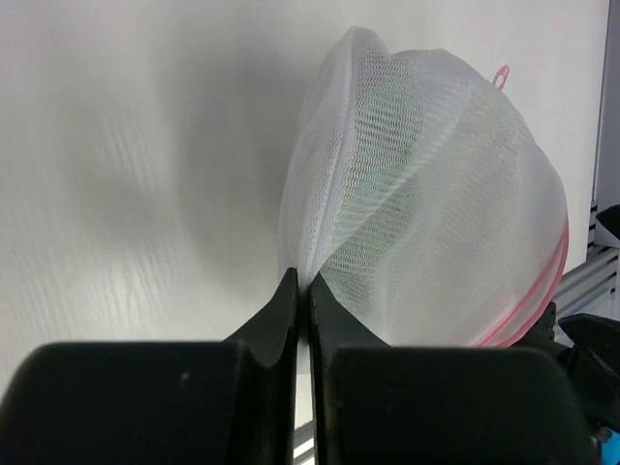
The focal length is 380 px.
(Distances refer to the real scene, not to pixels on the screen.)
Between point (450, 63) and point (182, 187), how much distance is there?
0.167 metres

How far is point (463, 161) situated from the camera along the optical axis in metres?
0.161

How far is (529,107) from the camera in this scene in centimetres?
41.9

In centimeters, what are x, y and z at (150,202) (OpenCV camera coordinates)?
(-9.7, -1.9, 23.0)

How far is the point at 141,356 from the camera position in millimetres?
33

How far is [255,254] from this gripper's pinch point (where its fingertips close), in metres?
0.129

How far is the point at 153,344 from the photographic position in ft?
0.111

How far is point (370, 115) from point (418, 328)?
10.2cm

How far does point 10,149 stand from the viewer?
190 millimetres

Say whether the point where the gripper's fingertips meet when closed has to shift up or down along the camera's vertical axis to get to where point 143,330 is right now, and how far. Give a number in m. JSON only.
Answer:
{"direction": "down", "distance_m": 0.043}

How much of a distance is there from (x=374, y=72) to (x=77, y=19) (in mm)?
166

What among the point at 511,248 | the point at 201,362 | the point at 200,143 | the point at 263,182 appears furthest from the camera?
the point at 263,182

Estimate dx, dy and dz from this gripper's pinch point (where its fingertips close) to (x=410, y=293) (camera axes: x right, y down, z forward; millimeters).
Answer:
(48, 8, 21)

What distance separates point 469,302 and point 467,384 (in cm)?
15.7

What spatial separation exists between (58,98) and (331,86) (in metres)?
0.156

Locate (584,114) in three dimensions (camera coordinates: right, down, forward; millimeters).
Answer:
(354, -155, 486)

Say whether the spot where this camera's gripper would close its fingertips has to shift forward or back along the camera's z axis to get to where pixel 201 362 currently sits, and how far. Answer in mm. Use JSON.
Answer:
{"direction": "back", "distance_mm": 116}

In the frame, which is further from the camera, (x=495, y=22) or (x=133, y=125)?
(x=495, y=22)

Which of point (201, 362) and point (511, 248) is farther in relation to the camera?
point (511, 248)

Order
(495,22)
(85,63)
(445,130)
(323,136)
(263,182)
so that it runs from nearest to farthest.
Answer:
(323,136) → (445,130) → (85,63) → (263,182) → (495,22)

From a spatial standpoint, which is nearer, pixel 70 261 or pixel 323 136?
pixel 323 136

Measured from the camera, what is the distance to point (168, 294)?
24.5 cm

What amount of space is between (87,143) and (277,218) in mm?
127

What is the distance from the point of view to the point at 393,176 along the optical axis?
0.145 metres

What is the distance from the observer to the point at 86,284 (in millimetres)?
219

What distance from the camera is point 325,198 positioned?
0.125 metres

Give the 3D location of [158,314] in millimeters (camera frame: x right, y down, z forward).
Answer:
(-98, 51, 244)
